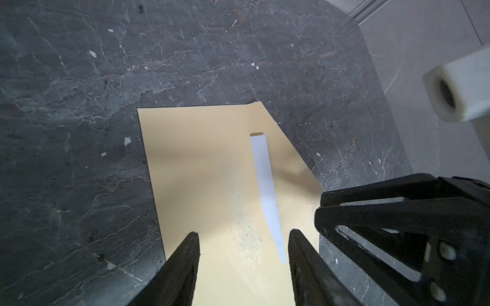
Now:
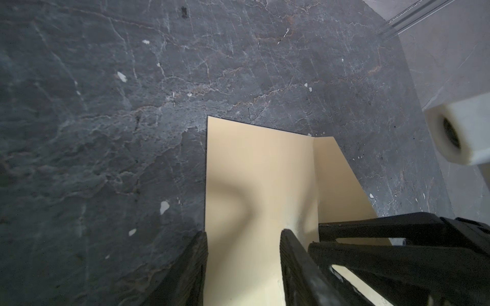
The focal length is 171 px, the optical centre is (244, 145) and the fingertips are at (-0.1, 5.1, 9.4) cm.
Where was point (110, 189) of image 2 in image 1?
[87, 126]
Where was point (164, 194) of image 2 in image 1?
[127, 133]
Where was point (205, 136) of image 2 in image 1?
[159, 97]
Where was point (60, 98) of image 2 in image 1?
[49, 66]
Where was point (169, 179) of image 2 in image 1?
[130, 123]
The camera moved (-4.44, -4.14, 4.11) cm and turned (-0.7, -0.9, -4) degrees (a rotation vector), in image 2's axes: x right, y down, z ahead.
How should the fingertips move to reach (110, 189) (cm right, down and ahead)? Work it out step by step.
Match in image 1: (87, 126)
Lens distortion: small
Corrected for the turn = (87, 126) rotated by (0.7, 0.9, 4) degrees = (93, 113)
Parallax in y = 113 - 189 = -76 px
Pixels from centre = 113 - 145 = -32 px
Depth = (focal length * move down - pixels from centre * move ahead) / parallax = (171 * (-4.14) - (-32) * 4.11) / (-76) = (-707.94 - (-131.52)) / (-76) = -576.42 / (-76) = 7.6 cm
Right of the camera = (x - centre x) * depth / focal length = (110 - 244) * 7.6 / 171 = -6.0 cm
Down from the camera = (y - centre y) * depth / focal length = (189 - 145) * 7.6 / 171 = 2.0 cm
From the fingertips = (right, down, depth) - fingertips = (-6.0, 2.0, 7.6) - (-0.1, 5.1, 9.4) = (-5.9, -3.1, -1.8) cm
If I closed now, would that point be between the fingertips? no
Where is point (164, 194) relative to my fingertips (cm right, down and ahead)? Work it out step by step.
Match in image 1: (127, 133)
Lens distortion: small
Corrected for the turn = (127, 133) rotated by (0.7, 0.9, 4) degrees = (132, 123)
Parallax in y = 123 - 194 = -71 px
Pixels from centre = 123 - 145 = -22 px
Depth = (focal length * move down - pixels from centre * move ahead) / parallax = (171 * (-4.14) - (-22) * 4.11) / (-71) = (-707.94 - (-90.42)) / (-71) = -617.52 / (-71) = 8.7 cm
Right of the camera = (x - centre x) * depth / focal length = (164 - 244) * 8.7 / 171 = -4.1 cm
Down from the camera = (y - centre y) * depth / focal length = (194 - 145) * 8.7 / 171 = 2.5 cm
From the fingertips = (right, down, depth) - fingertips = (-4.1, 2.5, 8.7) - (-0.1, 5.1, 9.4) = (-4.0, -2.6, -0.7) cm
If I closed now, would that point be between the fingertips? no
